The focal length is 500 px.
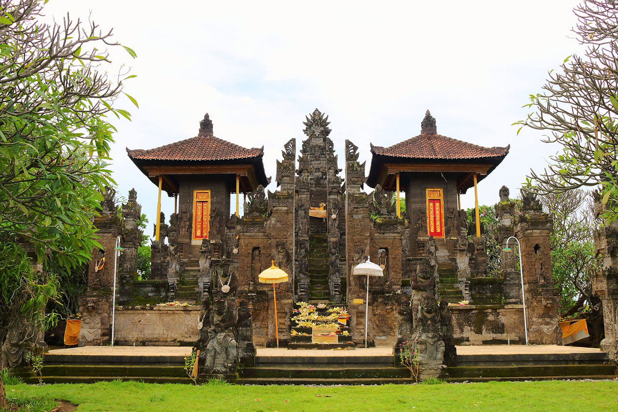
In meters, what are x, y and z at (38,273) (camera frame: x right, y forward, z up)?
(-5.63, 10.44, -1.40)

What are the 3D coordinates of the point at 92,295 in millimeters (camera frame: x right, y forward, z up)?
(-6186, 14312, -2572)

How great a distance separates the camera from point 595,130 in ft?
22.6

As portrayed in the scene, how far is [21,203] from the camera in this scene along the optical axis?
588 cm

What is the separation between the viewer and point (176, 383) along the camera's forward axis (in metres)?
9.52

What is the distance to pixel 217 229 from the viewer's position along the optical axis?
77.5ft

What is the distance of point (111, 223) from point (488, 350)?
36.7ft

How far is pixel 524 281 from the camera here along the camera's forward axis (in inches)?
592

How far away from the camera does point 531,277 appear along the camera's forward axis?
1482cm

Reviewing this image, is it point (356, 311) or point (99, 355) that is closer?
point (99, 355)

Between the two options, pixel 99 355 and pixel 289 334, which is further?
pixel 289 334

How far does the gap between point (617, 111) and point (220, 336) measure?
776 cm

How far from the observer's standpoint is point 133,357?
407 inches

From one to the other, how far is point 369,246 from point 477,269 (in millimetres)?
6818

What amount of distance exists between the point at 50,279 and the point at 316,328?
698 cm

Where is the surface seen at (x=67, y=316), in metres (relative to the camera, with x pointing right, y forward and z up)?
(-7.25, 15.02, -3.31)

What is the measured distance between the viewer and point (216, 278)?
34.1ft

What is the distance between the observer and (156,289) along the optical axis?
56.3 feet

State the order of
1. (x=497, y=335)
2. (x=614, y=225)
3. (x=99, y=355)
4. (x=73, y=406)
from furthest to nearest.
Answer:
(x=497, y=335) → (x=614, y=225) → (x=99, y=355) → (x=73, y=406)

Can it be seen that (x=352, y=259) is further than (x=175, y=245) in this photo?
No

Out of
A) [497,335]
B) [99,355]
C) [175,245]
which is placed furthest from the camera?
[175,245]

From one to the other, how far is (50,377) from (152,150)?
15357mm

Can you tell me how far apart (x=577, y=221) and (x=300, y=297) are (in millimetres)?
16043
